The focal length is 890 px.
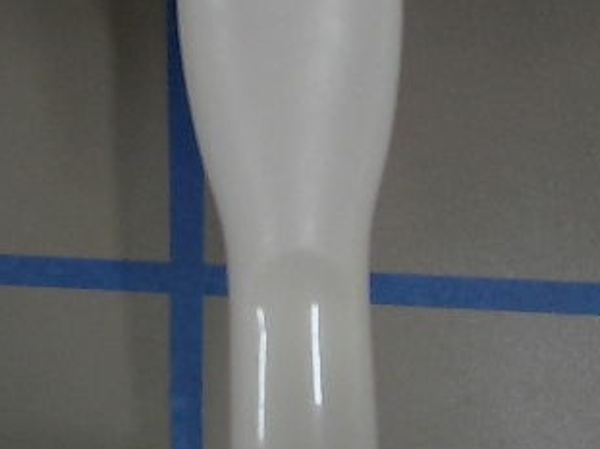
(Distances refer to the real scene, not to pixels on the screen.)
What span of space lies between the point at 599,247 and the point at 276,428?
0.499 feet

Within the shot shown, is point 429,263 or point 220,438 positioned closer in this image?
point 429,263

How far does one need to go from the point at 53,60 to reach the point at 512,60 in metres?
0.122

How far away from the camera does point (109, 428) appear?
276 millimetres

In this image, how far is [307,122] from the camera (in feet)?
0.429

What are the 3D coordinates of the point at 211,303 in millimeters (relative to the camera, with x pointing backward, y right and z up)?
(-261, -26, -23)

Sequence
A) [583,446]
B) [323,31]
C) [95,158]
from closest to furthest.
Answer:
[323,31]
[95,158]
[583,446]

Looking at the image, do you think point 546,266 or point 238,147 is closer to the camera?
point 238,147

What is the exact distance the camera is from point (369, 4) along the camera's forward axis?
0.440ft

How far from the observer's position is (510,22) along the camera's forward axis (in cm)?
23.2

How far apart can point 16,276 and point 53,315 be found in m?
0.016

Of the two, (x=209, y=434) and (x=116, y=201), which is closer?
(x=116, y=201)

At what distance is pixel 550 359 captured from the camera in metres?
0.264

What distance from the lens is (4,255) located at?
0.257 metres

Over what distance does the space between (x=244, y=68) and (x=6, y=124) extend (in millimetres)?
134

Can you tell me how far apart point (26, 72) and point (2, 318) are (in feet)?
0.251

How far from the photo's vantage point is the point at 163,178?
0.248m

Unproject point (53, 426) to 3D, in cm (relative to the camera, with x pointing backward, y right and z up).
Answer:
(-27.7, -7.8, -6.4)

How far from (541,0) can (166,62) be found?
0.320 ft

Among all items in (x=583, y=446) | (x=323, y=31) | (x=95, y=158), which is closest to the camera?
(x=323, y=31)

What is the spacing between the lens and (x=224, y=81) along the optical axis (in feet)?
0.436

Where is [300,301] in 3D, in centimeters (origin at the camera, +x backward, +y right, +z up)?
(-13.0, 0.0, -1.1)

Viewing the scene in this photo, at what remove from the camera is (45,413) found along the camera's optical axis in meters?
0.275
